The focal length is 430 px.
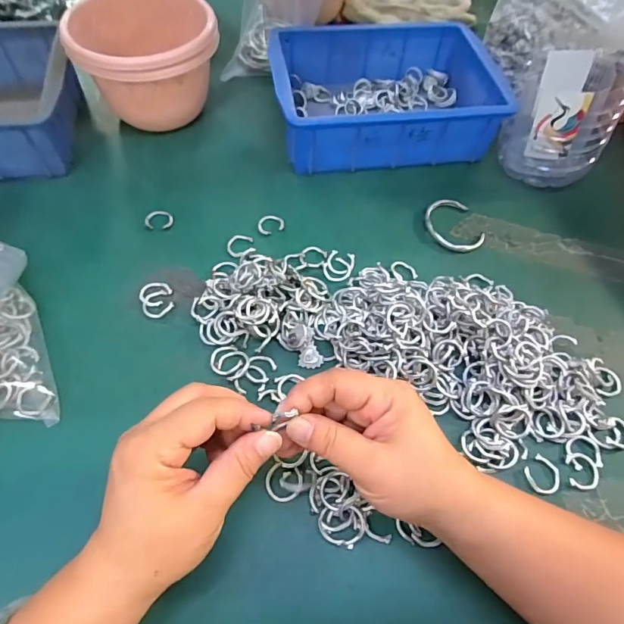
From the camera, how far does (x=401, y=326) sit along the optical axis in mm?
344

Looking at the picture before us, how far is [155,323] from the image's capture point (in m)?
0.364

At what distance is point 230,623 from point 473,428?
211 millimetres

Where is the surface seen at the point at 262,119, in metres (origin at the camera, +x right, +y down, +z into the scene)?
(-0.059, -0.230, 0.513)

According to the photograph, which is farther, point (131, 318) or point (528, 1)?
point (528, 1)

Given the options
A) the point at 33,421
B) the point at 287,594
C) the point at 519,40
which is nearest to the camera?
the point at 287,594

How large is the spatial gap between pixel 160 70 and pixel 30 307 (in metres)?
0.258

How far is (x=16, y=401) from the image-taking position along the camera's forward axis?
0.320 meters

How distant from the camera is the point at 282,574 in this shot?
10.85 inches

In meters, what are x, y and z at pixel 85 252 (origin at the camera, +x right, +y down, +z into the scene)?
(-0.210, -0.055, 0.400)

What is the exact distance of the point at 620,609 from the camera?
0.732 feet

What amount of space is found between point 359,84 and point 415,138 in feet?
0.432

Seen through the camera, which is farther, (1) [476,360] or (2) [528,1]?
(2) [528,1]

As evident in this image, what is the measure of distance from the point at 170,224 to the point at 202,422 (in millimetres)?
257

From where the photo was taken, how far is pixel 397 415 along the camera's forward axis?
9.37 inches

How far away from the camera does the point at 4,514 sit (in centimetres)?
28.6

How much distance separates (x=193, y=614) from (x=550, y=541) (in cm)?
21.1

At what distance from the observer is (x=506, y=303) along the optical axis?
0.360 m

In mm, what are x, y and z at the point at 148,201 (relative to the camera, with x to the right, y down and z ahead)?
(-166, -112, 436)

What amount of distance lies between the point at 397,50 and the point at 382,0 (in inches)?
8.07

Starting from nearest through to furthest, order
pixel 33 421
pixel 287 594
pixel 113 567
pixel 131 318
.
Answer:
pixel 113 567 → pixel 287 594 → pixel 33 421 → pixel 131 318

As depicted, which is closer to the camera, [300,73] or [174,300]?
[174,300]

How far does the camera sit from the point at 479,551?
23.8cm
